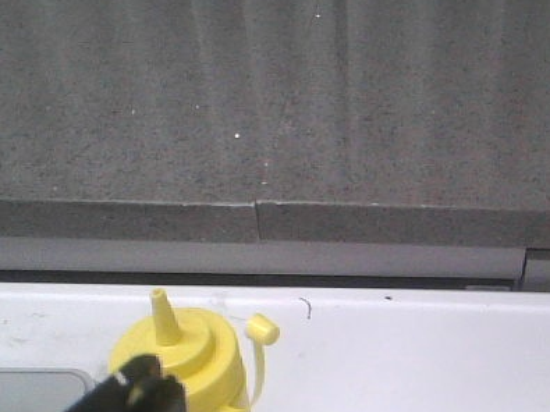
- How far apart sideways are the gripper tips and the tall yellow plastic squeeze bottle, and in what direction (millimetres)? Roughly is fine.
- 83mm left
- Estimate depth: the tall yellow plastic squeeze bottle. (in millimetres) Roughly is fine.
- roughly 319mm
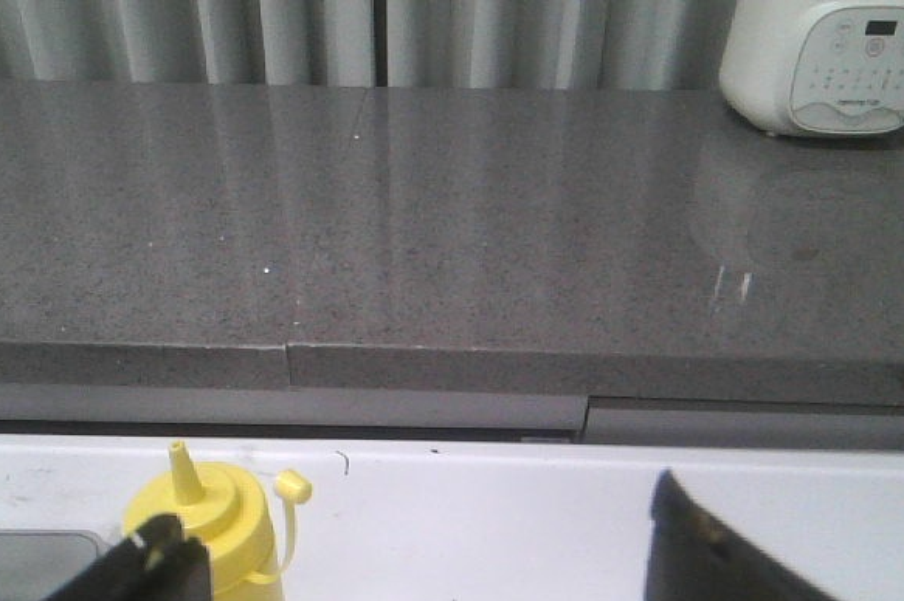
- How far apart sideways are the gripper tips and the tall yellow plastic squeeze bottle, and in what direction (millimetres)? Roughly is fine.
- 83mm left
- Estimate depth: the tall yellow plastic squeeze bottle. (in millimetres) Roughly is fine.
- roughly 319mm
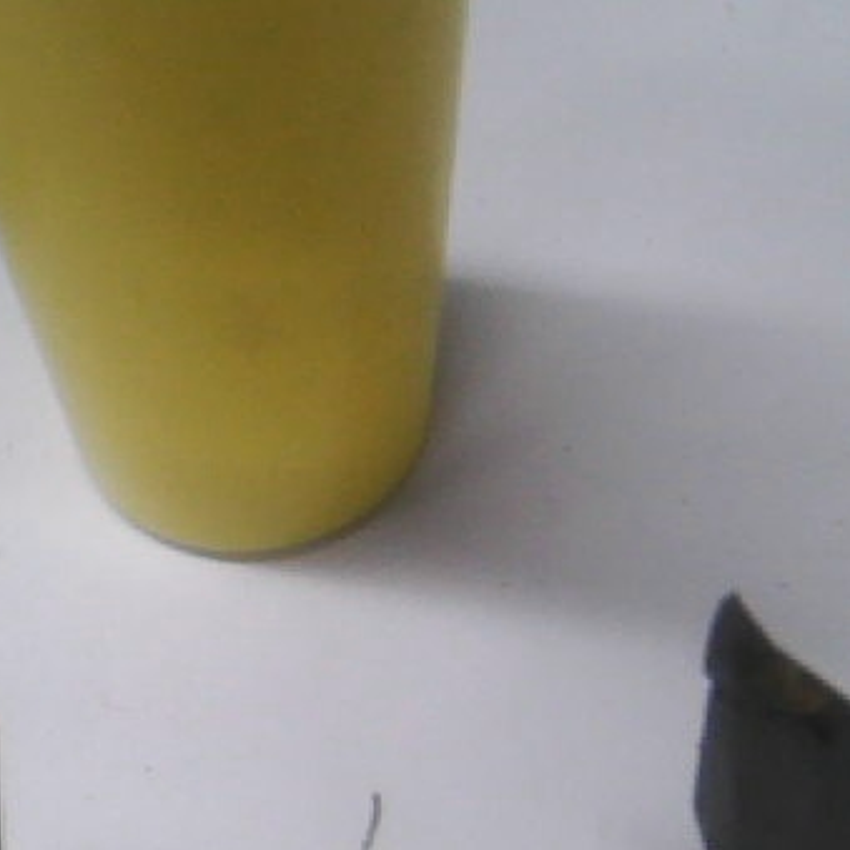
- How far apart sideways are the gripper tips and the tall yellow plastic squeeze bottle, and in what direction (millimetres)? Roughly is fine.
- 14mm left
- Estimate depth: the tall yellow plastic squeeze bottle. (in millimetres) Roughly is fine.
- roughly 108mm
